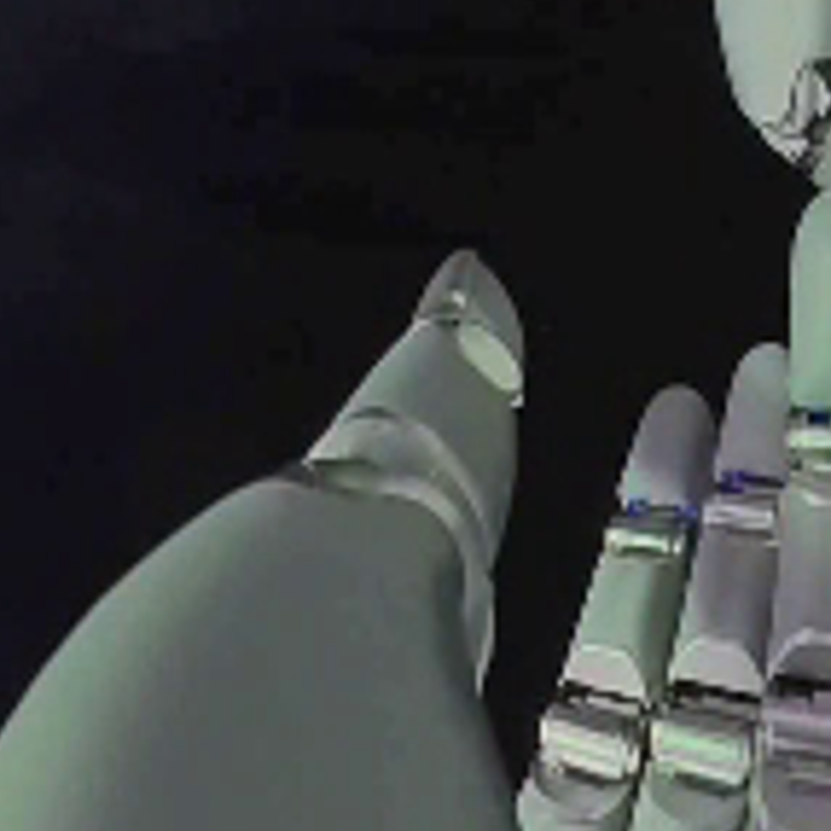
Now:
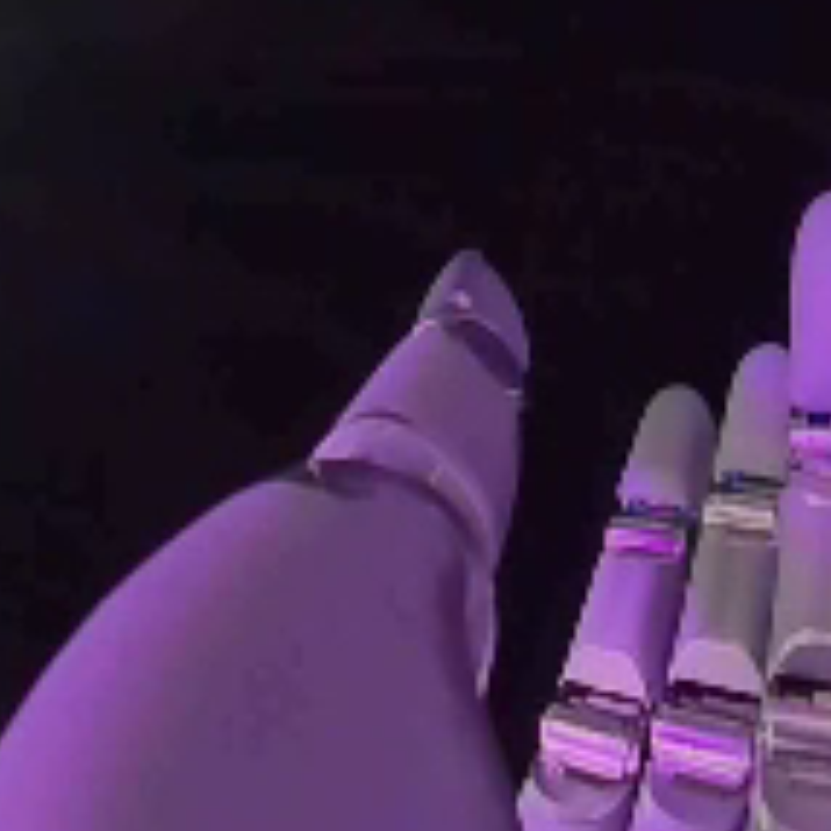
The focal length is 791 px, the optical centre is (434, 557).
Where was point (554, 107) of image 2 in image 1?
[557, 72]
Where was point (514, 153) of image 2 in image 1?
[518, 118]
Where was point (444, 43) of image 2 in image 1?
[448, 11]
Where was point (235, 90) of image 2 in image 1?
[241, 60]
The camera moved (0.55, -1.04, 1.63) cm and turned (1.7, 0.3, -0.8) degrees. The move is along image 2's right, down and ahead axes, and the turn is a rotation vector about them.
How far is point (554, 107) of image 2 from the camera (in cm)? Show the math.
Match in image 1: (557, 72)
Lens distortion: too large to triangulate
Estimated depth ≈ 71.4 cm
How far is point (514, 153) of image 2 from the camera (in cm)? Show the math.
Match in image 1: (518, 118)
Lens distortion: too large to triangulate
Estimated depth ≈ 70.8 cm
